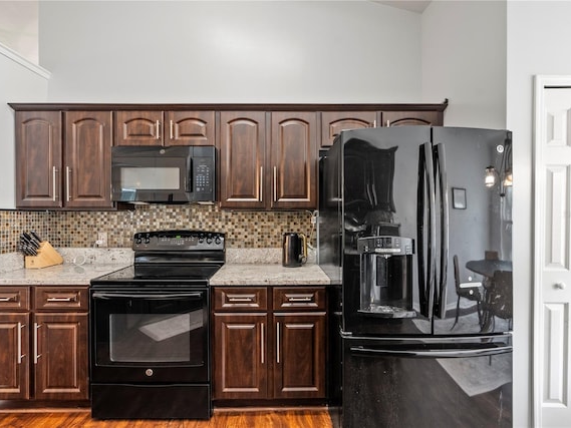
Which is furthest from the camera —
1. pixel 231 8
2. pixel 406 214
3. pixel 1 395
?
pixel 231 8

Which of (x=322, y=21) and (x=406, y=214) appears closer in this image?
(x=406, y=214)

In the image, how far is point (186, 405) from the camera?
242 centimetres

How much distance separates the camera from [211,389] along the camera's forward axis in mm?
2459

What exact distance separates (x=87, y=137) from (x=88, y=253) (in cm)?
98

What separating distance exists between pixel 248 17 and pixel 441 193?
234 centimetres

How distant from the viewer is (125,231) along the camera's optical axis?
3176mm

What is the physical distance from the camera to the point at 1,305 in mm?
2417

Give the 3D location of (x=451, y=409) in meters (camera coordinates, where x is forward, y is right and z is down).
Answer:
(1.98, 0.87, 1.03)

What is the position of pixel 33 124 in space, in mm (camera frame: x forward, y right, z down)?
(2838, -1934, -685)

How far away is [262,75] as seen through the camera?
3.25 m

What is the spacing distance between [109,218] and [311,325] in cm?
194

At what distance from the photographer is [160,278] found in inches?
98.0

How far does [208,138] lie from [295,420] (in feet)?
6.87

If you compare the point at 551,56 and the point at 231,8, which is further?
the point at 231,8

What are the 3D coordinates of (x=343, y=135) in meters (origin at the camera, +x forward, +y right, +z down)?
(2.02, 0.31, -0.42)

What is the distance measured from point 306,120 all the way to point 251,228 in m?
1.00

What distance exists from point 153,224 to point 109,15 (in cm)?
185

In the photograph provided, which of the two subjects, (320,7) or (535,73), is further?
(320,7)

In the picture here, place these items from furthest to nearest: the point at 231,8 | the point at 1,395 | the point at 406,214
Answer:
the point at 231,8
the point at 1,395
the point at 406,214

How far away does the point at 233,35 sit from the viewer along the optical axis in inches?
128

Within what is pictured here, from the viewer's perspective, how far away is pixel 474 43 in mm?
2430

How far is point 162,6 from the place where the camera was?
322 centimetres
